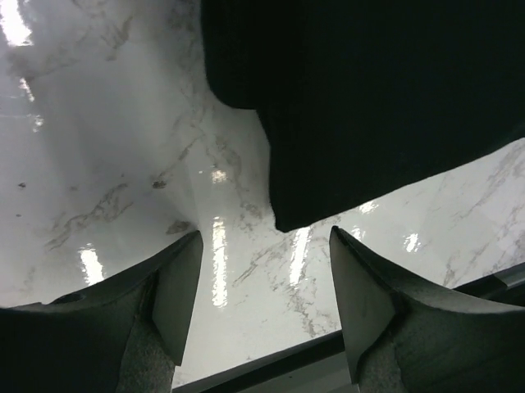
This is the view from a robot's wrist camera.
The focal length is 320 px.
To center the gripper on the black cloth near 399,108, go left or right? That's right.
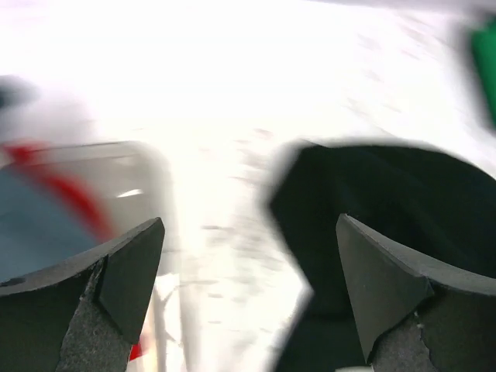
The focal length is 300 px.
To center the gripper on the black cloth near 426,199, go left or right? That's right.
